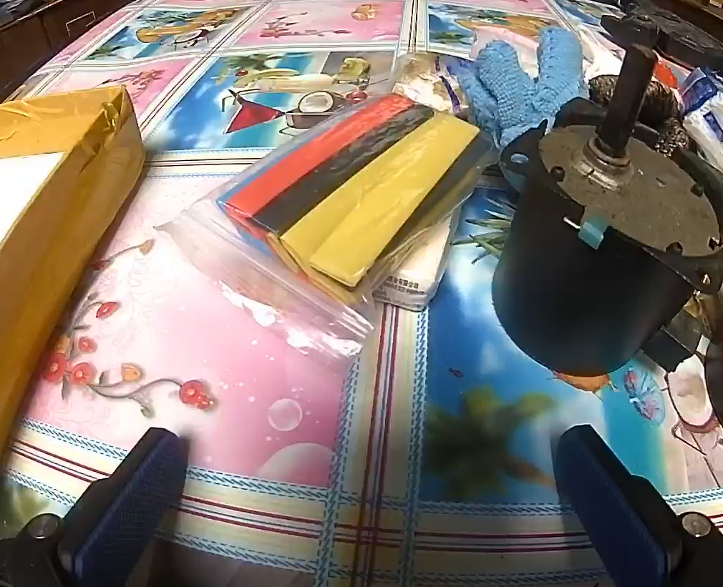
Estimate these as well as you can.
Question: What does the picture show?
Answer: A gripper's two fingers are over a table with a colourful patterned cloth, holding a clear bag of coloured strips, a black cylindrical motor-like part, a knitted glove and a box wrapped in tape.

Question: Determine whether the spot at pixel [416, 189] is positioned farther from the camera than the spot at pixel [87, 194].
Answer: No

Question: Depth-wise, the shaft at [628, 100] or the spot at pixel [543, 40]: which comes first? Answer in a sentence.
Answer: Between the shaft at [628, 100] and the spot at pixel [543, 40], the lens is nearest to the shaft at [628, 100].

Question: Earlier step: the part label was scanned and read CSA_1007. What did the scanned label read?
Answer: CSA_1007

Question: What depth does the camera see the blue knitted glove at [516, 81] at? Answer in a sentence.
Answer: The distance between the lens and the blue knitted glove at [516, 81] is 128 mm.

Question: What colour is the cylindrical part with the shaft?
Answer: Its body is black.

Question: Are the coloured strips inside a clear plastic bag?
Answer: Yes, the strips are in a clear plastic bag.

